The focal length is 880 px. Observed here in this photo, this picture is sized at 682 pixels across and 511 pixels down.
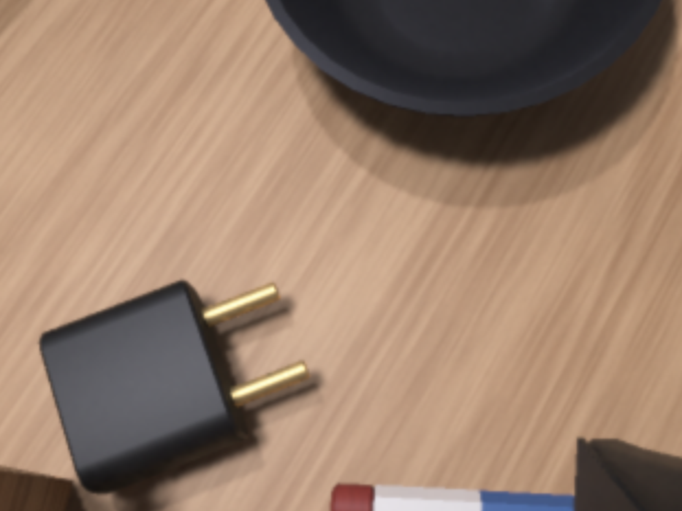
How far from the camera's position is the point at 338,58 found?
0.20 metres

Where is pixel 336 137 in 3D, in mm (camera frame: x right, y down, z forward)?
(-1, -29, 217)

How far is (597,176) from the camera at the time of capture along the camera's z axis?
210 millimetres

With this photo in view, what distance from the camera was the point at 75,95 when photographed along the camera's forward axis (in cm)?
22.5

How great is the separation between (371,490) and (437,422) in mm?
22

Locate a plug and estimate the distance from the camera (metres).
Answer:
(152, 384), 0.183 metres

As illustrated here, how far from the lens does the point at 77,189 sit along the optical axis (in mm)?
217

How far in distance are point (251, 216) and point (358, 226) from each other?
26mm

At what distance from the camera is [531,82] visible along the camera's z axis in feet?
0.67

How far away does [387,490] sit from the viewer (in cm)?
18.5

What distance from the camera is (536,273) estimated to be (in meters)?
0.20

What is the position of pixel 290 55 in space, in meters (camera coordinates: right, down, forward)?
(-0.013, -0.051, 0.225)

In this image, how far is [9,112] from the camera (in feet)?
0.74
